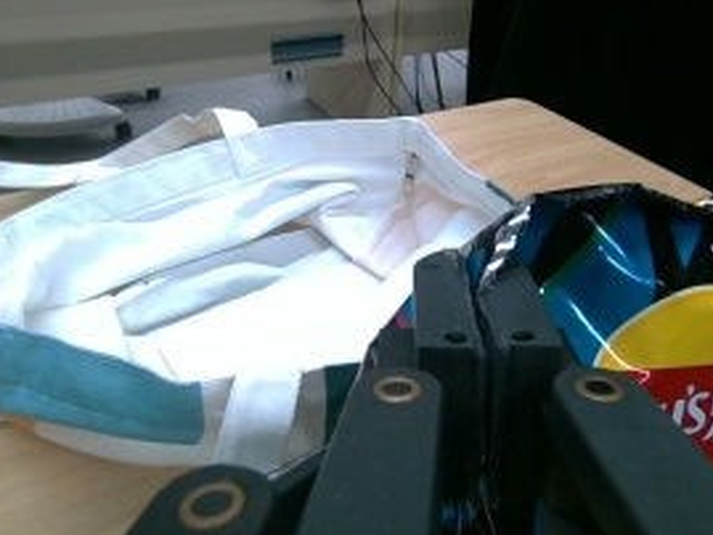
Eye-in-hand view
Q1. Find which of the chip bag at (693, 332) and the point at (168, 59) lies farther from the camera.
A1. the point at (168, 59)

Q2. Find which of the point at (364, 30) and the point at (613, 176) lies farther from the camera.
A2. the point at (364, 30)

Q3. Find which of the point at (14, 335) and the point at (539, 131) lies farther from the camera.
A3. the point at (539, 131)

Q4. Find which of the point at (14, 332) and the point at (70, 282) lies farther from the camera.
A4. the point at (70, 282)

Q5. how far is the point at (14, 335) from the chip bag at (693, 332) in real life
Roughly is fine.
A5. approx. 206 mm

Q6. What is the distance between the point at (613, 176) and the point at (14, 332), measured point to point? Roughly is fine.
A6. approx. 426 mm

